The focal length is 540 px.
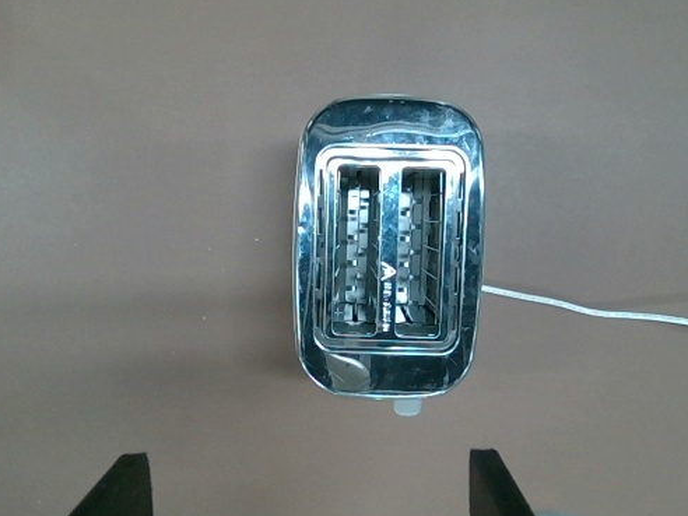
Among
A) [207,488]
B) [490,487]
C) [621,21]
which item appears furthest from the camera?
[207,488]

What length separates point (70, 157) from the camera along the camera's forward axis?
615 millimetres

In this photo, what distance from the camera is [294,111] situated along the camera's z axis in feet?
1.99

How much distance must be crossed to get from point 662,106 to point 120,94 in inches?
23.86

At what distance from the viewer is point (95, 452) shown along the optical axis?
0.64 meters

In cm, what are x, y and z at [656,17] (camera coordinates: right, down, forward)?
(34.4, -26.5, 59.2)

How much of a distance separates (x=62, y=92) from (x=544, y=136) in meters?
0.55

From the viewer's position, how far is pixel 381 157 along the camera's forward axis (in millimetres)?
429

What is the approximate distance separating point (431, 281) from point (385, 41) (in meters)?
0.29

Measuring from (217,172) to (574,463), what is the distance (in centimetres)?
53.7

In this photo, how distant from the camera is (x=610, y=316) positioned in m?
0.62

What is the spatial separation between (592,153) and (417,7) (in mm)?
253

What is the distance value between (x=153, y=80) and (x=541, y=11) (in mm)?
438

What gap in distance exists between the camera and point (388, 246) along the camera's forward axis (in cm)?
44.2

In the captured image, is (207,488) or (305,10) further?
(207,488)

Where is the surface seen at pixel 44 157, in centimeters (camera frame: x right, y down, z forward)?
(-34.2, -11.5, 61.5)

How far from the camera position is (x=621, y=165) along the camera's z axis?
0.60m

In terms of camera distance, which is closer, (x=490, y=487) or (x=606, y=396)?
(x=490, y=487)

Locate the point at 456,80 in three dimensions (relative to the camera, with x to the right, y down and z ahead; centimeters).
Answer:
(12.5, -19.7, 60.1)

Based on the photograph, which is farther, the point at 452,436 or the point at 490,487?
the point at 452,436

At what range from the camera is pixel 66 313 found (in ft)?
2.06

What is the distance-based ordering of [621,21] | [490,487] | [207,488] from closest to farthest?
[490,487]
[621,21]
[207,488]

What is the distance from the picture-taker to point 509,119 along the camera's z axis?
0.60m
